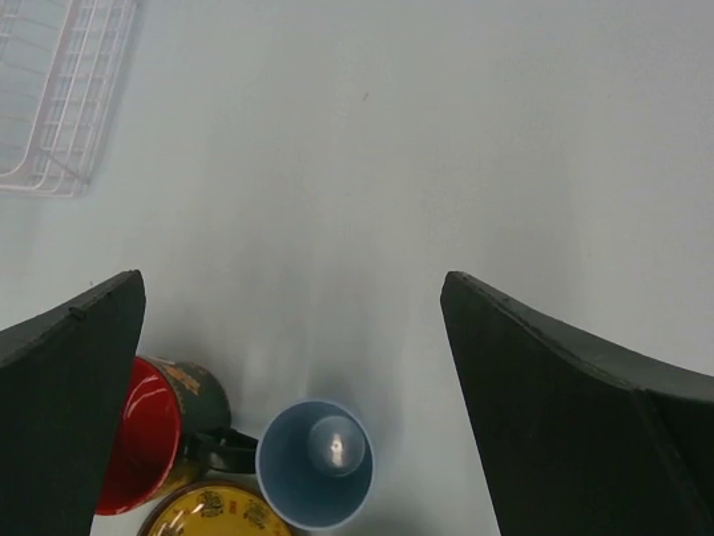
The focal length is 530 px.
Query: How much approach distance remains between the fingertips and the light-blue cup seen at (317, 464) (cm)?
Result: about 2.6 centimeters
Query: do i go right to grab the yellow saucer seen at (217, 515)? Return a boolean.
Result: false
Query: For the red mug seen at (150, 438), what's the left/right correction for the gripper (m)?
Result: 0.127 meters left
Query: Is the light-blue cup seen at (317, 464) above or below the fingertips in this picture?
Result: below
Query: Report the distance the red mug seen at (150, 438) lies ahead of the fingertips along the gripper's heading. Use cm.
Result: about 4.3 centimeters
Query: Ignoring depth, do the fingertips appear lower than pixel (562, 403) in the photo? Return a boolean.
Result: false
